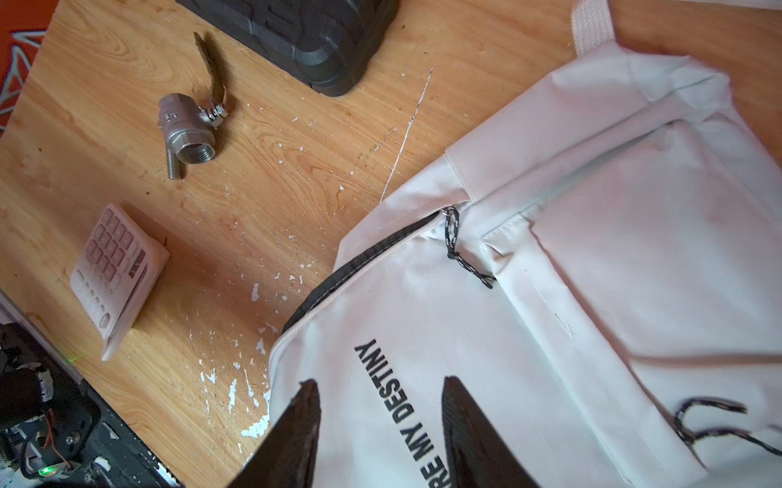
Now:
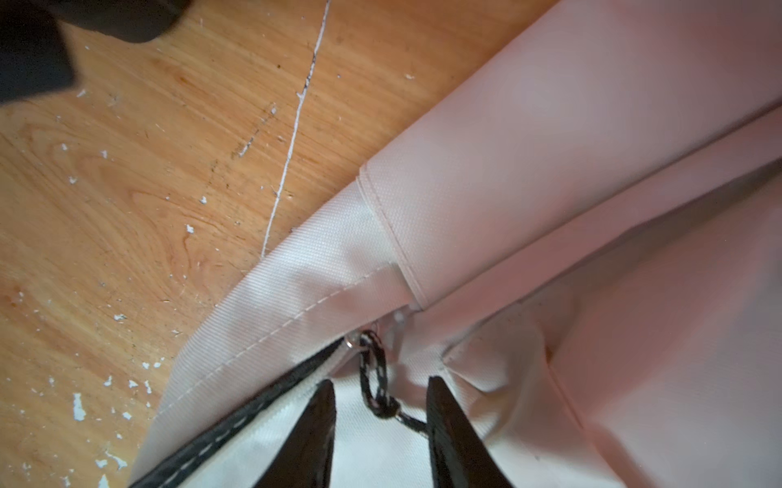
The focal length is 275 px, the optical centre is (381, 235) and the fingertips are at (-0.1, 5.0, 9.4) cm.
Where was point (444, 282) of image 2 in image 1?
[484, 193]
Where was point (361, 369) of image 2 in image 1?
[446, 227]
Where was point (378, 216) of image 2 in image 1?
[453, 168]
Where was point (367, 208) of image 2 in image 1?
[448, 166]
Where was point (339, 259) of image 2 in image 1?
[433, 188]
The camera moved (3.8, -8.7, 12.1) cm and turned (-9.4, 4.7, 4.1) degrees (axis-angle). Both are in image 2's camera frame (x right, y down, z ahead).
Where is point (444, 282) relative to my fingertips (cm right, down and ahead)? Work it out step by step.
Match in image 1: (484, 193)
Lens distortion: small
Without the rotation = (484, 193) rotated by (9.4, -4.7, -4.1) degrees = (458, 140)
Parallax in y = 140 − 282 = -142 px
Pixels from centre = 140 − 235 = -95 px
Depth = (focal length × move down − pixels from centre × move ahead) ÷ parallax = (275 × (-8.7) − (-95) × 12.1) ÷ (-142) = (-2392.5 − (-1149.5)) ÷ (-142) = -1243 ÷ (-142) = 8.8 cm
Right of the camera = (x − centre x) × depth ÷ focal length = (444 − 381) × 8.8 ÷ 275 = 2.0 cm
Down from the camera = (y − centre y) × depth ÷ focal length = (282 − 235) × 8.8 ÷ 275 = 1.5 cm
From the fingertips = (right, down, depth) − fingertips = (2.0, 1.5, 8.8) − (-0.1, 5.0, 9.4) = (2.1, -3.5, -0.6) cm
Is that point where the fingertips would close? no
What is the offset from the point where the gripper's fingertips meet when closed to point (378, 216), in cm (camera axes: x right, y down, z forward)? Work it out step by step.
Match in image 1: (453, 168)
Lens distortion: small, but non-square pixels can throw off triangulation
Estimated depth ≈ 10.0 cm
Right of the camera = (x − centre x) × depth ÷ focal length = (378 − 381) × 10.0 ÷ 275 = -0.1 cm
Down from the camera = (y − centre y) × depth ÷ focal length = (216 − 235) × 10.0 ÷ 275 = -0.7 cm
From the fingertips = (right, down, depth) − fingertips = (-0.1, -0.7, 10.0) − (-0.1, 5.0, 9.4) = (0.0, -5.7, 0.6) cm
Is that point where the fingertips would close? no
